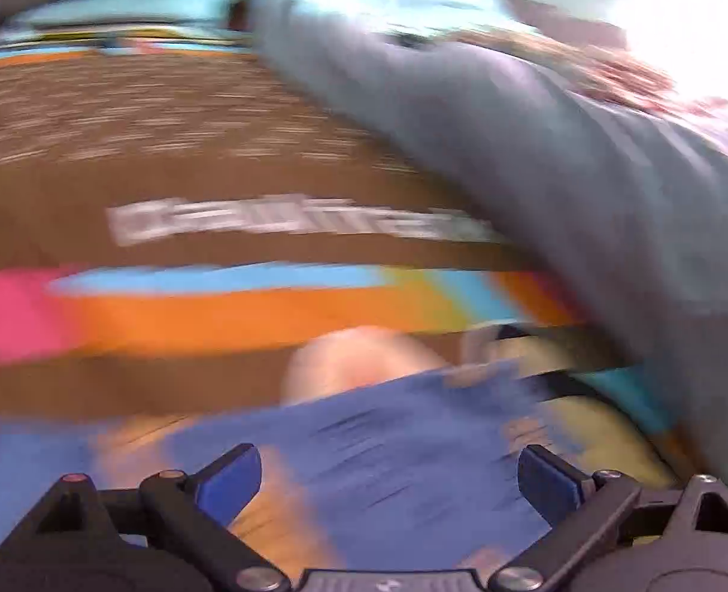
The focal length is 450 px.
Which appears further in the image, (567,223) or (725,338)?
(567,223)

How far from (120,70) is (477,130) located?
2.256 feet

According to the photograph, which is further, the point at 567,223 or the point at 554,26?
the point at 554,26

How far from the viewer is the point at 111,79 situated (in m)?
0.64

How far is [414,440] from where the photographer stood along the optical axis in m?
0.25

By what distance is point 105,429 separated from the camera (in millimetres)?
202

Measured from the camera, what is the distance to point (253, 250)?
36.7cm

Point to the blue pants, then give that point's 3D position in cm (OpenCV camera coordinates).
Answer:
(385, 454), at (1.2, 9.0, 24.2)

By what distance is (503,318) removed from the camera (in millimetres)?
396

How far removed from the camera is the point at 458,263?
0.45 meters

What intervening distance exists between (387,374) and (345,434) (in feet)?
0.22

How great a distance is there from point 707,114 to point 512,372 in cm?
37.3

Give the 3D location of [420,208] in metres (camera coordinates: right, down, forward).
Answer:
(0.066, -0.104, 0.513)

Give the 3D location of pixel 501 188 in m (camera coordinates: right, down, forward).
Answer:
(0.163, -0.132, 0.507)

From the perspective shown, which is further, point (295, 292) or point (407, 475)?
point (295, 292)

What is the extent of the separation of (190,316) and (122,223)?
5.30 inches

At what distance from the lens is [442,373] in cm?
29.7

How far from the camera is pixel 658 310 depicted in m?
0.33
